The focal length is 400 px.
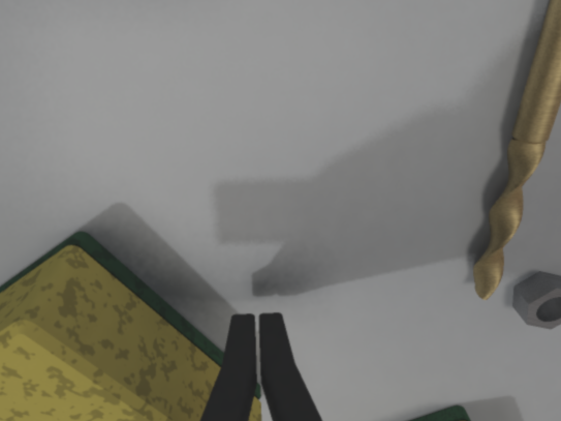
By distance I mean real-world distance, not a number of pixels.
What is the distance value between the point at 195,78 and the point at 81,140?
35 mm

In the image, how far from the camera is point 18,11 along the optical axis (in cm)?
8.6

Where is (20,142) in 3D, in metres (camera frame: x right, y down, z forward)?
(-0.067, -0.018, 0.101)

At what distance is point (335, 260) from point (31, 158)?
3.59 inches

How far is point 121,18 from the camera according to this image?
0.289ft

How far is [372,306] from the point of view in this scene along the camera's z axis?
13.9 cm

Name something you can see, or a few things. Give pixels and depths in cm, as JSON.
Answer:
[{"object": "nut", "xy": [541, 292], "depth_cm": 13.0}, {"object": "sponge", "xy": [68, 379], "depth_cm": 9.3}]

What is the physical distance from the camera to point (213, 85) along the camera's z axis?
9.7 centimetres

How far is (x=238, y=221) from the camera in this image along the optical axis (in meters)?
0.118

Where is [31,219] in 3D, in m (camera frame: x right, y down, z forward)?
(-0.072, 0.003, 0.113)

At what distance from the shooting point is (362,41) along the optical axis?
0.310ft

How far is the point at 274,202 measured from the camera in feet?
0.378

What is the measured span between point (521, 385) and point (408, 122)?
12.6 cm

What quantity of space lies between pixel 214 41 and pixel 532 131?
0.080 metres

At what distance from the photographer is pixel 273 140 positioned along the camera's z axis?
0.106 m
